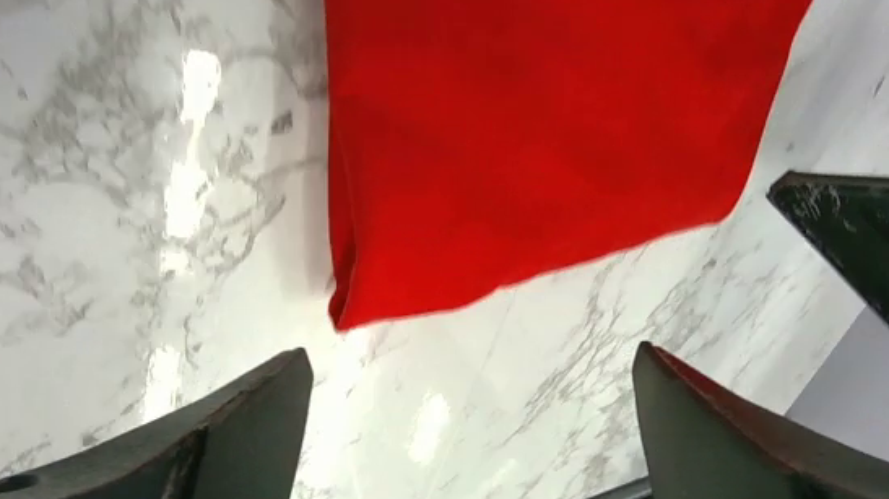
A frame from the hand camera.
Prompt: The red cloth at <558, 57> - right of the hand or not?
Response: Yes.

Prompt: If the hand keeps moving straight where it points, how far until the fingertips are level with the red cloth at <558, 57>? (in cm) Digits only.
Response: 11.4

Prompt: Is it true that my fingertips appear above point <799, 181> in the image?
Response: No.

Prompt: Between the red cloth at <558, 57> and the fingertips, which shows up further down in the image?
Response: The fingertips.

